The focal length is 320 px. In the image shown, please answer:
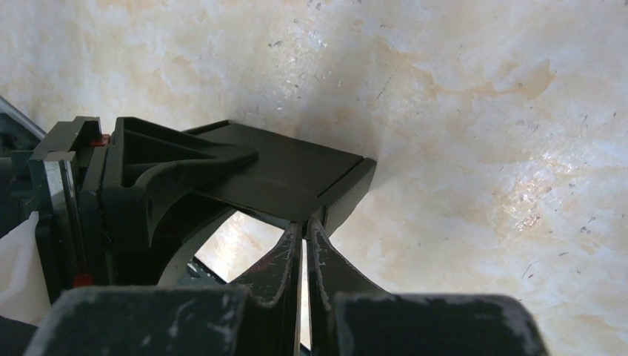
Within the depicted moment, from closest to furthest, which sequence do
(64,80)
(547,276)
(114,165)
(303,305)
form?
(303,305)
(114,165)
(547,276)
(64,80)

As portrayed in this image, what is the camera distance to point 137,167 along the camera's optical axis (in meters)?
0.13

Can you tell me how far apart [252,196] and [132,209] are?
6.7cm

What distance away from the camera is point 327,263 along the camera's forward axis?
0.09 metres

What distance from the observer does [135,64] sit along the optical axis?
30.1cm

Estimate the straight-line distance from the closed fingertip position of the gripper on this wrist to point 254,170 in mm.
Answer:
56

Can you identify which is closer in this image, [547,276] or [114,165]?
[114,165]

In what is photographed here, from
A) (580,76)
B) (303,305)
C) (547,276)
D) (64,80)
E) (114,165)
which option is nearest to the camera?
(303,305)

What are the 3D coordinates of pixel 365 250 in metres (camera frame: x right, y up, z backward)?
(0.039, -0.054, -0.246)

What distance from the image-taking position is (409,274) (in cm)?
23.5

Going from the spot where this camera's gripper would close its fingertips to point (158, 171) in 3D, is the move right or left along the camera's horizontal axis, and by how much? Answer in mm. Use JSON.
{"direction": "left", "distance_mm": 54}

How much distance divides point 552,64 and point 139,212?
0.21m

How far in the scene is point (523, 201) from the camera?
19.1 cm

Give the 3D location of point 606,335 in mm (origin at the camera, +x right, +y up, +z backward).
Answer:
(175, -93, -190)

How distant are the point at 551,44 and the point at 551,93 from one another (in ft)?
0.08

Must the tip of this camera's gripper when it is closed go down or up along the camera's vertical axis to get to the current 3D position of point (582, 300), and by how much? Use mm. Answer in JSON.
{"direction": "down", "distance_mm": 52}

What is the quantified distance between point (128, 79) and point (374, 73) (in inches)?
9.67

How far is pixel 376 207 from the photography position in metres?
0.23

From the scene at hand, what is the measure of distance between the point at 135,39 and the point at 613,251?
0.39 meters

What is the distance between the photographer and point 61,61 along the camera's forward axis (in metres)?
0.35

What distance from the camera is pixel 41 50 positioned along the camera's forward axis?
361 mm

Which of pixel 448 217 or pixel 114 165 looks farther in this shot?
pixel 448 217

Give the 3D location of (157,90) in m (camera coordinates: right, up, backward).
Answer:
(-0.147, 0.084, -0.298)

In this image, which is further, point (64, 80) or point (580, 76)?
point (64, 80)

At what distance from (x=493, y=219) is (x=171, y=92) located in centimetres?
28.0

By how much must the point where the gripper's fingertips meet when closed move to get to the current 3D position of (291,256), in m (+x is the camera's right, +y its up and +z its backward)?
(-0.003, -0.003, 0.052)

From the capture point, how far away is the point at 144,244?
0.10 metres
